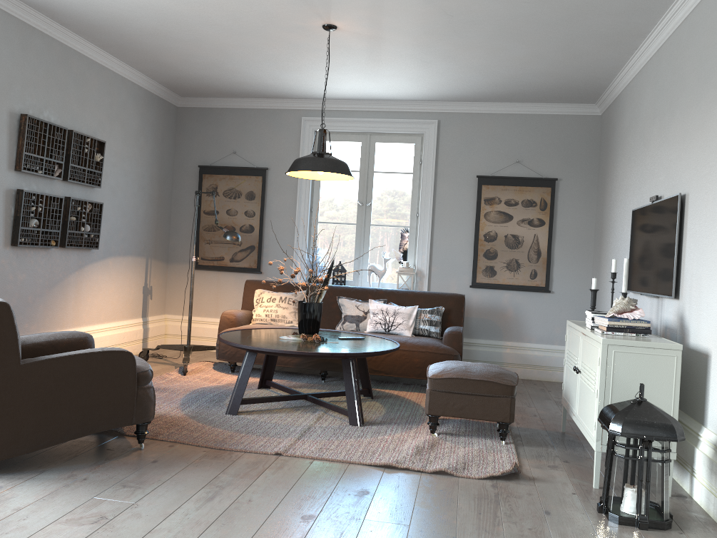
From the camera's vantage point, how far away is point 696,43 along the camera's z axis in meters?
3.59

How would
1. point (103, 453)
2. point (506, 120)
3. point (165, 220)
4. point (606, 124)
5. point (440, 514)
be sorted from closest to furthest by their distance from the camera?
point (440, 514)
point (103, 453)
point (606, 124)
point (506, 120)
point (165, 220)

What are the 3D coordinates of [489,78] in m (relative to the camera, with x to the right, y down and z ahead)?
(1.15, -1.67, 5.54)

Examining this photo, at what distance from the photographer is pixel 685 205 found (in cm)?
361

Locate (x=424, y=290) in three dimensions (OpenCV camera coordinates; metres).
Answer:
(0.68, 0.22, 6.47)

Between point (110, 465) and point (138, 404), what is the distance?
1.06 ft

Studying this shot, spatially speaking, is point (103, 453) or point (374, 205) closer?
point (103, 453)

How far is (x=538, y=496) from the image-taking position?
9.92ft

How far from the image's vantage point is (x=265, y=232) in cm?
680

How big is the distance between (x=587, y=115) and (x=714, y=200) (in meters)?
3.30

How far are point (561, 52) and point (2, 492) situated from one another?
4.50 meters

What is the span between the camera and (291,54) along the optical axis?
17.1ft

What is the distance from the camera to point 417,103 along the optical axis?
646 centimetres

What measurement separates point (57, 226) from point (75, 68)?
1.33 meters

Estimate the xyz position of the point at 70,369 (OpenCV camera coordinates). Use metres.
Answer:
(-1.39, 0.49, 3.06)

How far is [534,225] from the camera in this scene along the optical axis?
6.28 metres

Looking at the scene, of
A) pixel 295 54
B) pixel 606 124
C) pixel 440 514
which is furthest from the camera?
pixel 606 124

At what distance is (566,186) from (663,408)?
3525 millimetres

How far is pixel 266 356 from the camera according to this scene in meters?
4.92

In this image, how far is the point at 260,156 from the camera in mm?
6809

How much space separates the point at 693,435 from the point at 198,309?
5.08m

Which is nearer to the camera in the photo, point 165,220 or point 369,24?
point 369,24

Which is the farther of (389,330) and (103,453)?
(389,330)
